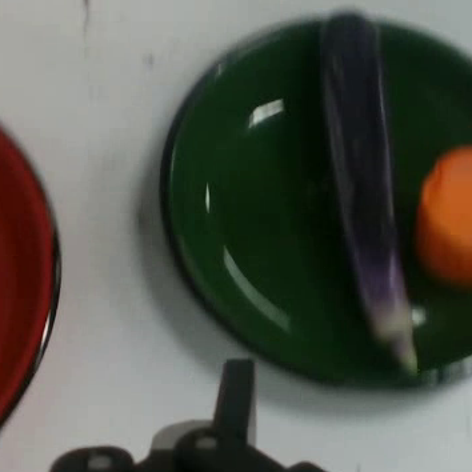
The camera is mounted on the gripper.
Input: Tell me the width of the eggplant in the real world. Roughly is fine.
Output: The breadth of the eggplant is about 3 cm.
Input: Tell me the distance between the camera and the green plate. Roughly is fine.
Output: The z-distance from the camera to the green plate is 45 cm.
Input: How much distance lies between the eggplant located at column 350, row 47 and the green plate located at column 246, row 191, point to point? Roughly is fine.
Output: The real-world distance between the eggplant located at column 350, row 47 and the green plate located at column 246, row 191 is approximately 10 cm.
